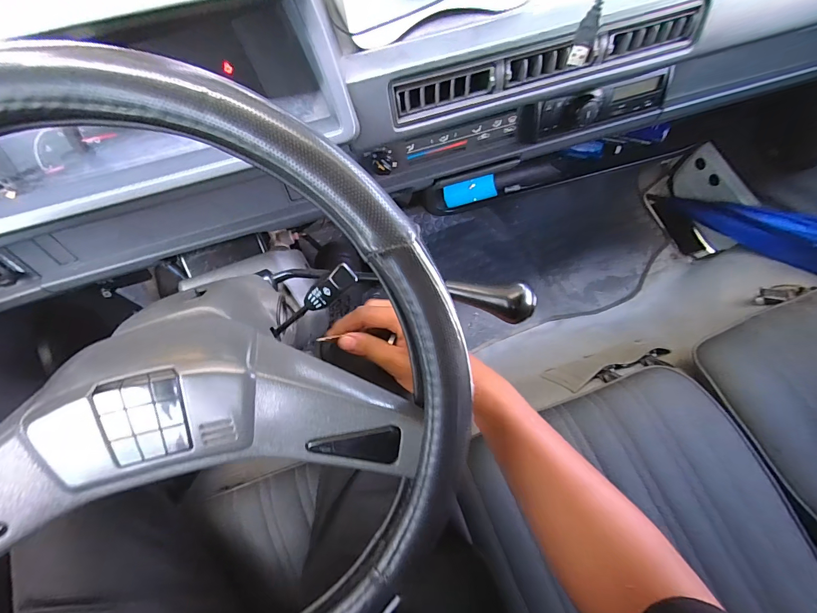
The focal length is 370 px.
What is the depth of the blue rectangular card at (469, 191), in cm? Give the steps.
Endpoints: (443, 199), (495, 184)
Physical size: about 10.3 cm
Apparent size = sqrt((495 - 443)^2 + (199 - 184)^2) = 54 px
Distance = focal length * physical size / apparent size = 370 * 10.3 / 54 = 70.6 cm
